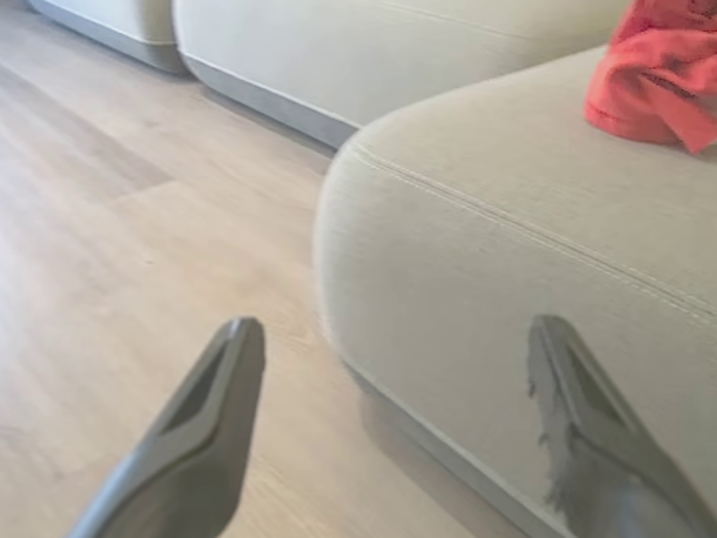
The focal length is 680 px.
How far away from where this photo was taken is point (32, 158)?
4.762 feet

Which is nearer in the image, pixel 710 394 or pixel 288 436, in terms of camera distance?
pixel 710 394

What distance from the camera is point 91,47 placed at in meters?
2.171

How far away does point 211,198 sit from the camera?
1266 millimetres

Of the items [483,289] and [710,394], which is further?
[483,289]

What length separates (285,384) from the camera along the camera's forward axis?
0.835 meters

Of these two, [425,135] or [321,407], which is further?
[321,407]

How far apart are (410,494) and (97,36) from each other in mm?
1877

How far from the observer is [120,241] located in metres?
1.148

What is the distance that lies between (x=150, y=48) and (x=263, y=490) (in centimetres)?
143.0

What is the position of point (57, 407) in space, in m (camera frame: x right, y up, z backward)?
(-0.355, -0.164, -0.828)

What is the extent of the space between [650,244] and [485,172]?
143mm

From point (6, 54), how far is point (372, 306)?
2.012 meters

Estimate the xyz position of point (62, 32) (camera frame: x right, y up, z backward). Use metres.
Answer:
(-1.010, 0.811, -2.366)

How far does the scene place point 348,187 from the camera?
0.600 m

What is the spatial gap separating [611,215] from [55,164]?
1.273 m

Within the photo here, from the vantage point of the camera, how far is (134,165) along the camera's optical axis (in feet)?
4.580

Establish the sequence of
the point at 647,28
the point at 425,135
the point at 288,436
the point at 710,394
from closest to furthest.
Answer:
the point at 710,394
the point at 647,28
the point at 425,135
the point at 288,436

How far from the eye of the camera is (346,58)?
1186mm

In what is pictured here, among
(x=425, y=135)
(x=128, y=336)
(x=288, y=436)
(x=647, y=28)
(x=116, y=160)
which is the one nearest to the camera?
(x=647, y=28)

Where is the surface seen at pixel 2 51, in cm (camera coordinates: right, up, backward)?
(-111.3, 68.1, -217.3)

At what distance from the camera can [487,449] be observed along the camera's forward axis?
542mm

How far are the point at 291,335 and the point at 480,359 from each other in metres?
0.449
